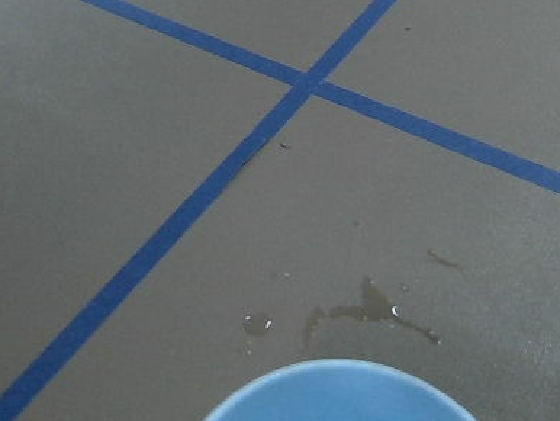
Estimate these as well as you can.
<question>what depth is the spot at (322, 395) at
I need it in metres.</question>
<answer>0.163 metres</answer>
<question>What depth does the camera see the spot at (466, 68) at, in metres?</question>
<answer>0.302 metres</answer>
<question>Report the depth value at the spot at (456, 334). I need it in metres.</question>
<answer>0.223 metres</answer>
